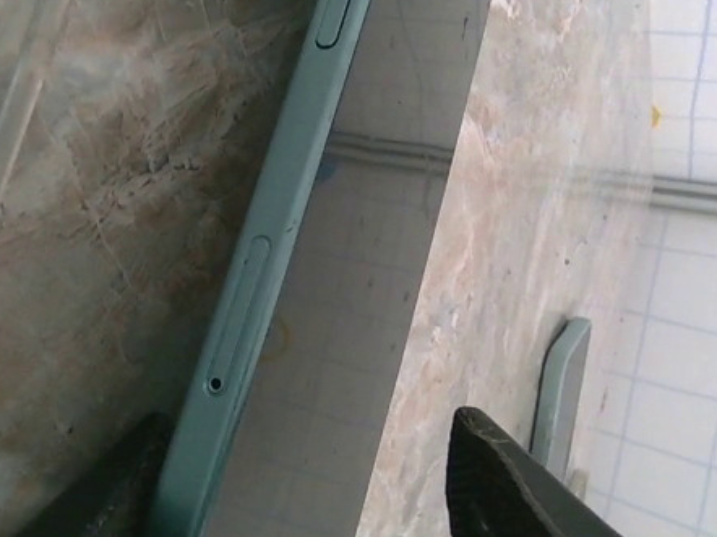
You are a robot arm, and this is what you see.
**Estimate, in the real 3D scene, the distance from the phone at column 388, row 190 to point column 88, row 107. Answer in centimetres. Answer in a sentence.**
The segment joining the phone at column 388, row 190 and point column 88, row 107 has a length of 6.0 cm.

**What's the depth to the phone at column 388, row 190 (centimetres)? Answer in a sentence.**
Seen from the camera, the phone at column 388, row 190 lies at a depth of 11.9 cm.

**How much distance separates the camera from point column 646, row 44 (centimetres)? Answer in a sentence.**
Point column 646, row 44 sits 49.7 cm from the camera.

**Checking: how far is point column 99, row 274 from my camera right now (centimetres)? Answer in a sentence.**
The range from the camera to point column 99, row 274 is 8.0 cm.

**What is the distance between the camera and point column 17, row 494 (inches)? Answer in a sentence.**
In camera coordinates, point column 17, row 494 has a depth of 3.0 in.

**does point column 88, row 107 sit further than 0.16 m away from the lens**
Nope.

